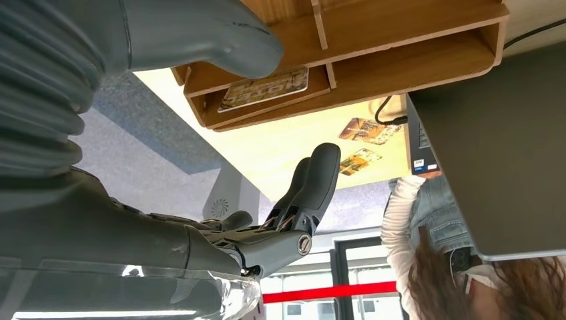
Find the depth of the point at <426, 188>. (in feet) Digits only. Answer: 2.7
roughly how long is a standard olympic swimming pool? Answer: 50 metres
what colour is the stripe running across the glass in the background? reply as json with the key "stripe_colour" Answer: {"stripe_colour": "red"}
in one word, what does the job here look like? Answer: tidying
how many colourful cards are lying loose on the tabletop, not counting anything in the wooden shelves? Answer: there are two of them on the tabletop.
What distance is the card at <263, 89> from the camera at in feet? Digits only. Answer: 0.6
Identify the one closer to the camera: the point at <345, 243> or the point at <514, 223>. Answer: point at <514, 223>
